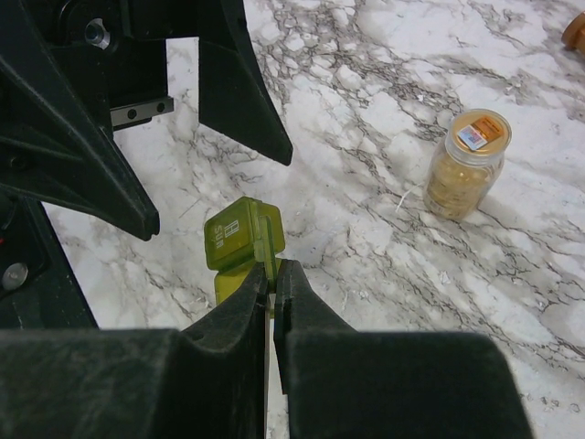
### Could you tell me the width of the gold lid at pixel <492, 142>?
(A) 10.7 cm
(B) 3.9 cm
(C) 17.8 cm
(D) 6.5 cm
B

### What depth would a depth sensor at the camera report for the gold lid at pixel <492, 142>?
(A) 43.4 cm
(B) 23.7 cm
B

